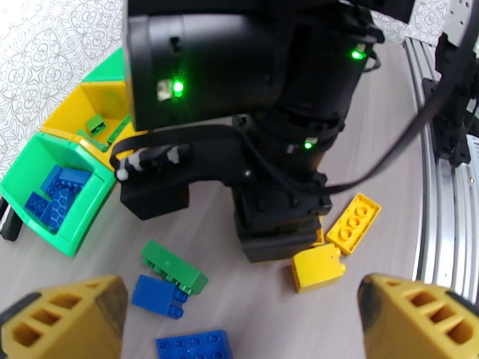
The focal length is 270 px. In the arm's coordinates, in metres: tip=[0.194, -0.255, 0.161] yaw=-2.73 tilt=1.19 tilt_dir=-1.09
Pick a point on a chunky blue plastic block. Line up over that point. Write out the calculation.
Chunky blue plastic block: pixel (207, 348)
Going straight down, the gripper lands at: (264, 329)
Error right in the image ≈ -0.048 m
Error up in the image ≈ -0.020 m
Image right, in the arm's axes = (cos(yaw), sin(yaw)) = (cos(-2.73), sin(-2.73)) = (-0.916, -0.400)
Image up, in the arm's axes = (-sin(yaw), cos(yaw)) = (0.400, -0.916)
Move = error right × image right + error up × image up = -0.048 × (-0.916, -0.400) + (-0.020) × (0.400, -0.916) = (0.036, 0.038) m
Goal = tip + move = (0.194, -0.255) + (0.036, 0.038) = (0.230, -0.217) m
Length of the move = √(0.036² + 0.038²) = 0.052 m
Lined up before moving (within 0.02 m)? 0.052 ≥ 0.02, so no
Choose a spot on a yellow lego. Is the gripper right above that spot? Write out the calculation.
Yellow lego: pixel (347, 232)
Going straight down, the gripper lands at: (264, 329)
Error right in the image ≈ 0.088 m
Error up in the image ≈ 0.087 m
Image right, in the arm's axes = (cos(yaw), sin(yaw)) = (cos(-2.73), sin(-2.73)) = (-0.916, -0.400)
Image up, in the arm's axes = (-sin(yaw), cos(yaw)) = (0.400, -0.916)
Move = error right × image right + error up × image up = 0.088 × (-0.916, -0.400) + 0.087 × (0.400, -0.916) = (-0.046, -0.115) m
Goal = tip + move = (0.194, -0.255) + (-0.046, -0.115) = (0.148, -0.370) m
Length of the move = √((-0.046)² + (-0.115)²) = 0.124 m
Lined up (within 0.02 m)? 0.124 ≥ 0.02, so no
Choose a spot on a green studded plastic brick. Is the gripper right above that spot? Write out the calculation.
Green studded plastic brick: pixel (173, 269)
Going straight down, the gripper lands at: (264, 329)
Error right in the image ≈ -0.079 m
Error up in the image ≈ 0.053 m
Image right, in the arm's axes = (cos(yaw), sin(yaw)) = (cos(-2.73), sin(-2.73)) = (-0.916, -0.400)
Image up, in the arm's axes = (-sin(yaw), cos(yaw)) = (0.400, -0.916)
Move = error right × image right + error up × image up = -0.079 × (-0.916, -0.400) + 0.053 × (0.400, -0.916) = (0.094, -0.017) m
Goal = tip + move = (0.194, -0.255) + (0.094, -0.017) = (0.288, -0.272) m
Length of the move = √(0.094² + (-0.017)²) = 0.096 m
Lined up (within 0.02 m)? 0.096 ≥ 0.02, so no
